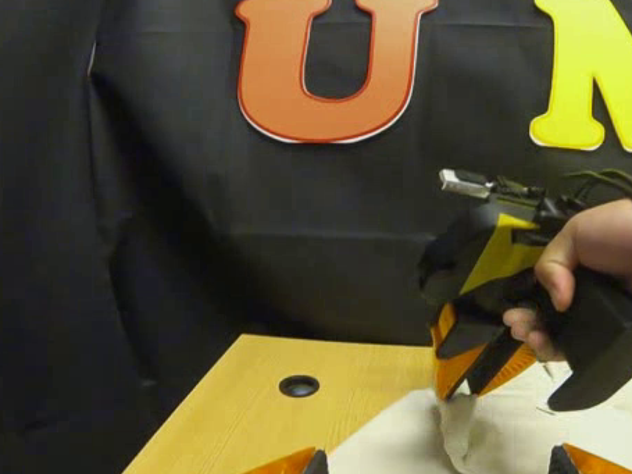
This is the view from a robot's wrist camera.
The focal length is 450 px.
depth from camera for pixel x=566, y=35 20.0 in
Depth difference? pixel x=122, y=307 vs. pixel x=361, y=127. 5.7 in
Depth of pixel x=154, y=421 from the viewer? 31.8 in
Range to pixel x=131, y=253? 29.1 in
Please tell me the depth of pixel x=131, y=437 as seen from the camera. 30.4 in
